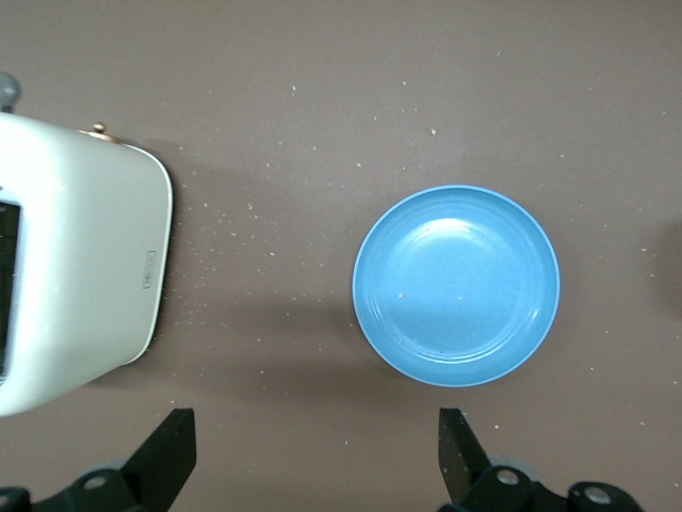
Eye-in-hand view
[INFO] end effector line-up move for the toaster located at (75,277): left: 19.0 cm, then up: 3.7 cm
[INFO] estimated depth of the toaster located at (75,277): 30.4 cm
